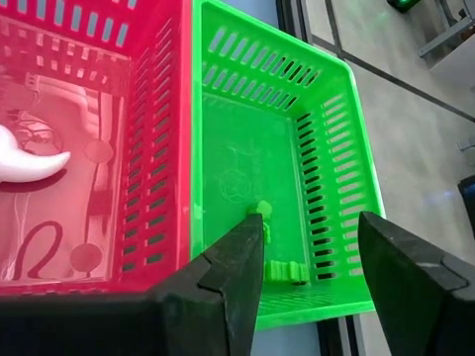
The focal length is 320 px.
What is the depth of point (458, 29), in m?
2.614
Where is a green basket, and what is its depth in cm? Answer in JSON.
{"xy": [337, 118], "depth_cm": 21.5}
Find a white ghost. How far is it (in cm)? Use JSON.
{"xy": [10, 161], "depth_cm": 12.5}
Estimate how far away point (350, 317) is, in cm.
19.6
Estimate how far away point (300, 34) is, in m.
0.270
